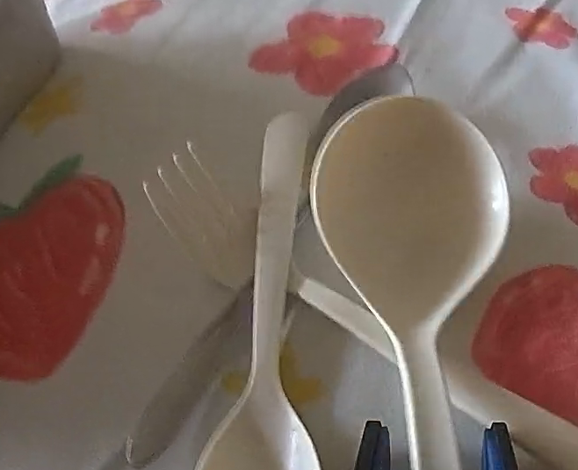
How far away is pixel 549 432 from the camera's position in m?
0.119

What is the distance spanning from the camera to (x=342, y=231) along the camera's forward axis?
5.58 inches

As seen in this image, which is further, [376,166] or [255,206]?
[255,206]

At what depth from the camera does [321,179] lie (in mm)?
146

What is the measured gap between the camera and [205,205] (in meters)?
0.171

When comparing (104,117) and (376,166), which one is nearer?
(376,166)

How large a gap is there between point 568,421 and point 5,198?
0.203m

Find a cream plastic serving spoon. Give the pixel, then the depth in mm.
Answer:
(410, 191), 144 mm

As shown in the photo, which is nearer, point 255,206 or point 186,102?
point 255,206

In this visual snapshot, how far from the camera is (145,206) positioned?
0.175 metres

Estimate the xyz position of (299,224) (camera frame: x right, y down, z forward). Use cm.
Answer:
(0.3, -0.3, 16.2)

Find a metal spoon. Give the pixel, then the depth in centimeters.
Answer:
(382, 81), 17.7 centimeters

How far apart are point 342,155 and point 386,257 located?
0.102 ft

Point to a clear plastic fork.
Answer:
(193, 208)

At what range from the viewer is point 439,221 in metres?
0.141

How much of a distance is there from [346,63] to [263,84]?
1.30 inches

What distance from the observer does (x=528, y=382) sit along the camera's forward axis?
0.128 metres

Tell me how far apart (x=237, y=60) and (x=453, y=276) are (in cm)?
13.0

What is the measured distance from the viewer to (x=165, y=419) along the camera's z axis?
13.4cm

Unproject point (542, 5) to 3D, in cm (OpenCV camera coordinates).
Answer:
(11.4, -11.6, 22.6)
